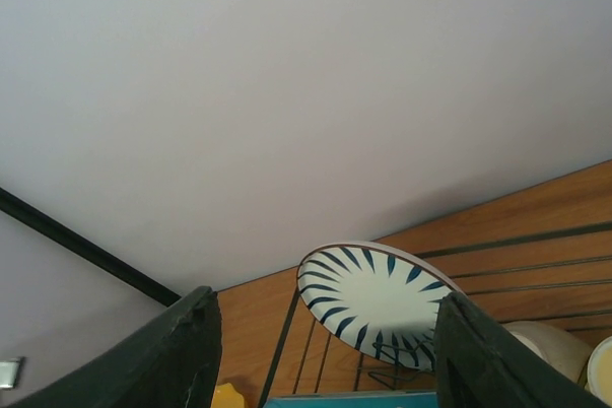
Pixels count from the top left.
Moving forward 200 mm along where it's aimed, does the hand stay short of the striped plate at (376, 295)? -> yes
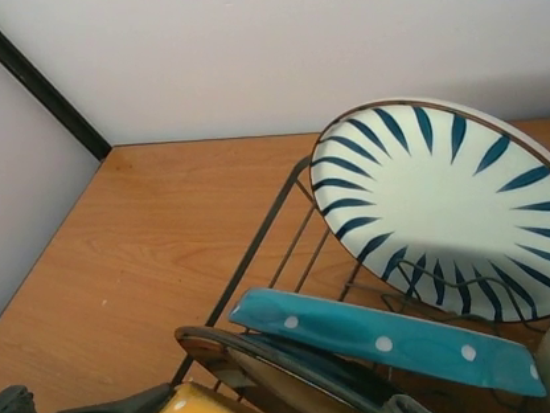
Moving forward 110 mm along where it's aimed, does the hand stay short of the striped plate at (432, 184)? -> yes
